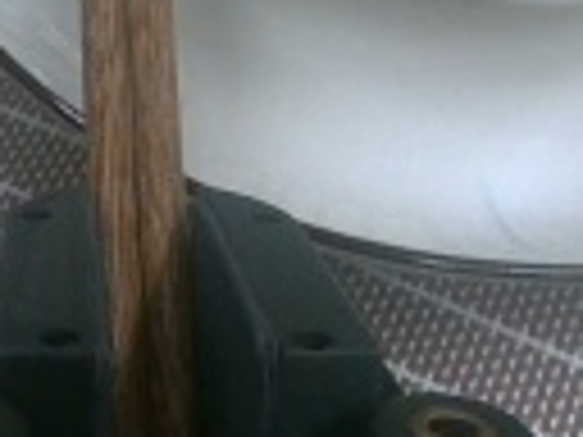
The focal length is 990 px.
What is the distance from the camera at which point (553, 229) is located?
139 millimetres

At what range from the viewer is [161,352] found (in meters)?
0.095

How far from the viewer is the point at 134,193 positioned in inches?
3.93

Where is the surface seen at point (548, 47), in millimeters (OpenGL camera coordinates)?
(38, 26, -165)

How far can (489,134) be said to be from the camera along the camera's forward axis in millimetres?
156

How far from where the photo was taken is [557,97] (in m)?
0.161

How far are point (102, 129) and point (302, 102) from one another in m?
0.058

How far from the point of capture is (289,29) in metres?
0.161

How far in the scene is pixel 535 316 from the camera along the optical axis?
152mm

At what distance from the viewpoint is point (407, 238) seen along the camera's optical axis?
0.408 ft

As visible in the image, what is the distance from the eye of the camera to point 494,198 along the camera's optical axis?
0.148 m

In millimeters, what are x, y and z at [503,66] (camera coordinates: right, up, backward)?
(31, 23, -163)

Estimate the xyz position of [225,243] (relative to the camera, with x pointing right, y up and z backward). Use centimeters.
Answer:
(-0.6, -0.2, -9.2)
